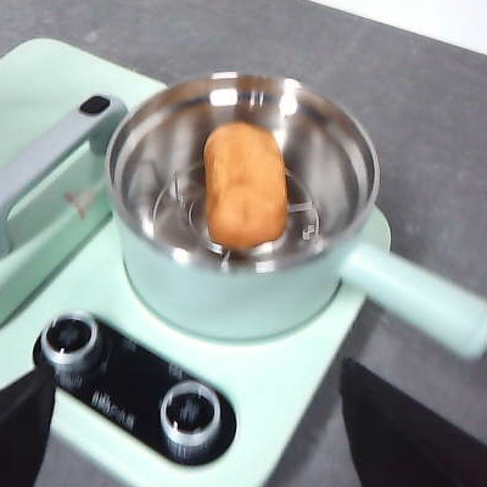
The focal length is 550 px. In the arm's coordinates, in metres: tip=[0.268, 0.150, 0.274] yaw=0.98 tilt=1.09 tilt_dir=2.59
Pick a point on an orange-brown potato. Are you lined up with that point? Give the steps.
Orange-brown potato: pixel (244, 185)
Where the gripper would land if it went straight down: below the picture
Gap right in the picture ≈ 0.019 m
Gap up in the picture ≈ 0.171 m
Picture right, in the arm's axes = (cos(yaw), sin(yaw)) = (cos(0.98), sin(0.98)) = (0.557, 0.830)
Picture up, in the arm's axes = (-sin(yaw), cos(yaw)) = (-0.830, 0.557)
Move = gap right × picture right + gap up × picture up = 0.019 × (0.557, 0.830) + 0.171 × (-0.830, 0.557) = (-0.131, 0.111) m
Goal = tip + move = (0.268, 0.150) + (-0.131, 0.111) = (0.137, 0.261) m
Length of the move = √((-0.131)² + 0.111²) = 0.172 m
Lined up (within 0.02 m)? 0.172 ≥ 0.02, so no
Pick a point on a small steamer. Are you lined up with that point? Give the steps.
Small steamer: pixel (212, 289)
Where the gripper would land if it went straight down: below the picture
Gap right in the picture ≈ 0.000 m
Gap up in the picture ≈ 0.117 m
Picture right, in the arm's axes = (cos(yaw), sin(yaw)) = (cos(0.98), sin(0.98)) = (0.557, 0.830)
Picture up, in the arm's axes = (-sin(yaw), cos(yaw)) = (-0.830, 0.557)
Move = gap right × picture right + gap up × picture up = 0.000 × (0.557, 0.830) + 0.117 × (-0.830, 0.557) = (-0.097, 0.065) m
Goal = tip + move = (0.268, 0.150) + (-0.097, 0.065) = (0.171, 0.215) m
Length of the move = √((-0.097)² + 0.065²) = 0.117 m
Lined up (within 0.02 m)? 0.117 ≥ 0.02, so no
